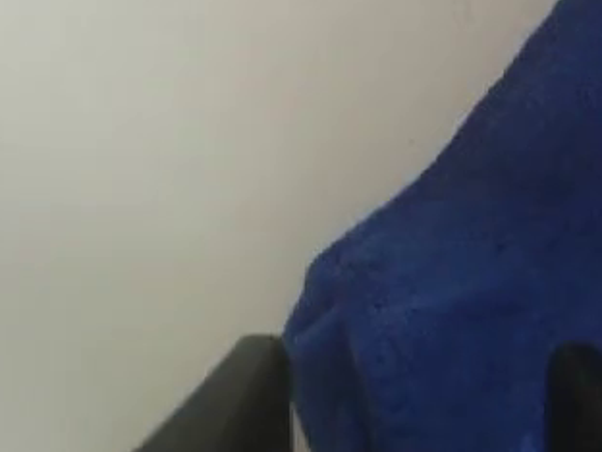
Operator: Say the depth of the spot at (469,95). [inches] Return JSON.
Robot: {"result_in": 7.8}
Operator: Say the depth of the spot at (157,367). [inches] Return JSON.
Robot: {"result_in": 7.9}
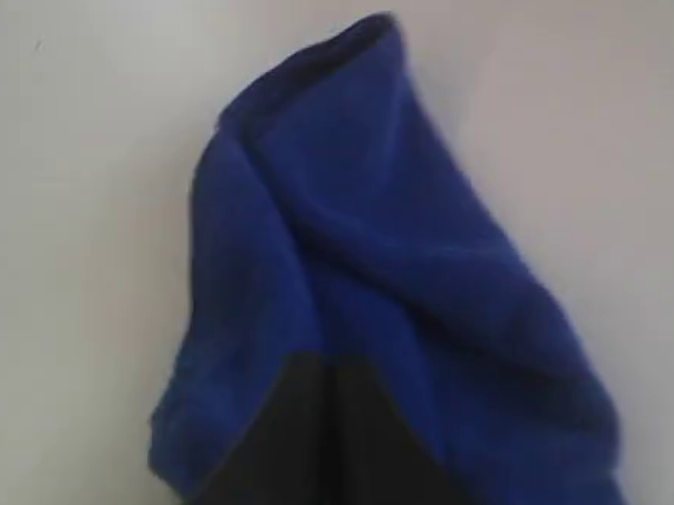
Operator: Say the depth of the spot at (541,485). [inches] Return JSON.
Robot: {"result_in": 9.6}
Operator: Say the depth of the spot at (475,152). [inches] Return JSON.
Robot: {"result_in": 12.5}
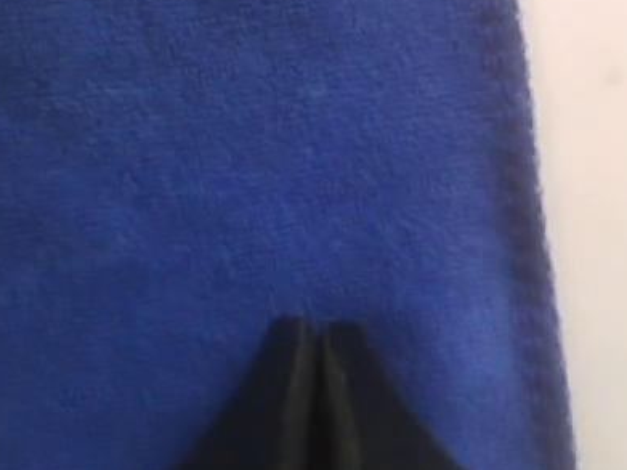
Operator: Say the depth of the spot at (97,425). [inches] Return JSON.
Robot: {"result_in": 5.1}
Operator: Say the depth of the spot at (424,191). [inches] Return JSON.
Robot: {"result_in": 4.9}
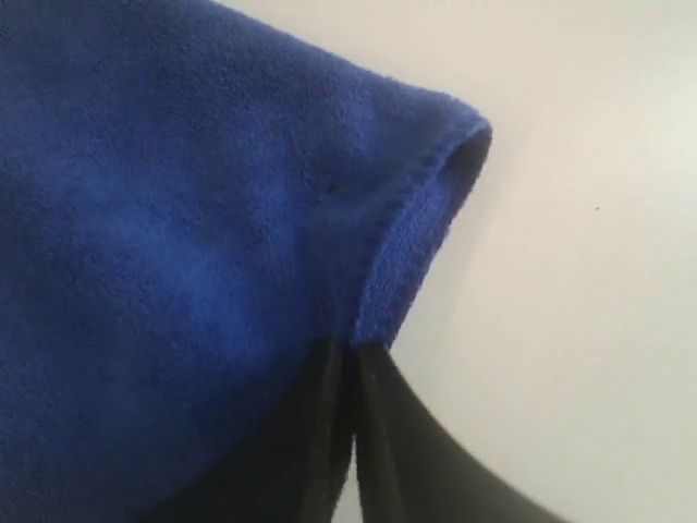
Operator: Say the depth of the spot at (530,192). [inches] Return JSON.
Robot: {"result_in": 6.5}
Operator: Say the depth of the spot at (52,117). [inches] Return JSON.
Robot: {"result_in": 5.5}
